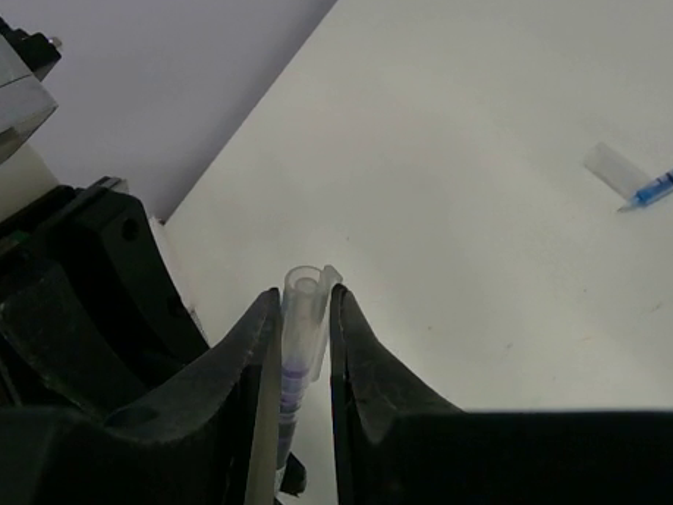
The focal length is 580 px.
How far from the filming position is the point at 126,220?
0.189 m

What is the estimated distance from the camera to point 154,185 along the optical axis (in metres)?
0.680

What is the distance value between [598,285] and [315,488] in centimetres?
22.1

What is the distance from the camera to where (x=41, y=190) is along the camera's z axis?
186 millimetres

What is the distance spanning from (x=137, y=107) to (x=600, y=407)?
53.3 cm

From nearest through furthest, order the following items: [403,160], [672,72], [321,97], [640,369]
[640,369] → [672,72] → [403,160] → [321,97]

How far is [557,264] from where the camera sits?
339 millimetres

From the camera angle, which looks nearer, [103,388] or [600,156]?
[103,388]

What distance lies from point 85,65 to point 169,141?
12.1 cm

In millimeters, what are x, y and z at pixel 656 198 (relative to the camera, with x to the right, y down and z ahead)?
(174, -29, 314)

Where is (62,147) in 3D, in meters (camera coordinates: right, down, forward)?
(-0.294, -0.112, 0.610)

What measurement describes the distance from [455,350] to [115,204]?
0.240 metres

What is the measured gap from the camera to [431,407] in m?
0.078

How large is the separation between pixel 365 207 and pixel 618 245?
0.653 feet

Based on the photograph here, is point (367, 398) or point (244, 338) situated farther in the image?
point (244, 338)

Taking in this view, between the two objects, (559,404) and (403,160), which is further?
(403,160)

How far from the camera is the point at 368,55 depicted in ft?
1.786

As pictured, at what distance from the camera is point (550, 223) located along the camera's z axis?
35.3cm

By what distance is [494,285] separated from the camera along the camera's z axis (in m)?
0.362

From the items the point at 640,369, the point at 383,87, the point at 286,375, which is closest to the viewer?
the point at 286,375

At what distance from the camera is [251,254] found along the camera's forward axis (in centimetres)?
54.2

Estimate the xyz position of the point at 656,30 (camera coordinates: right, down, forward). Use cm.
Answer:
(19.9, -13.8, 35.5)

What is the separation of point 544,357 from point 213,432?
0.291 metres
